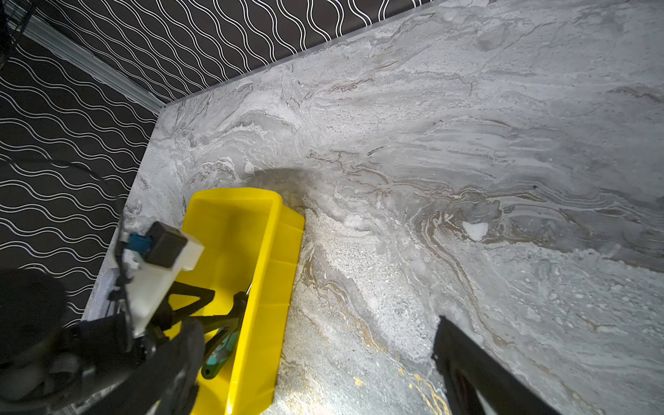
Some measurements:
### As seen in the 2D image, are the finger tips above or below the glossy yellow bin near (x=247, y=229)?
below

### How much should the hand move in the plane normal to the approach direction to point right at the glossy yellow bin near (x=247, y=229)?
left: 4.6 in and down: 4.8 in

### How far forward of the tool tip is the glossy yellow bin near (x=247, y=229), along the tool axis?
10.2 in

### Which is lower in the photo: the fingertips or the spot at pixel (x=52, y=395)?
the spot at pixel (x=52, y=395)

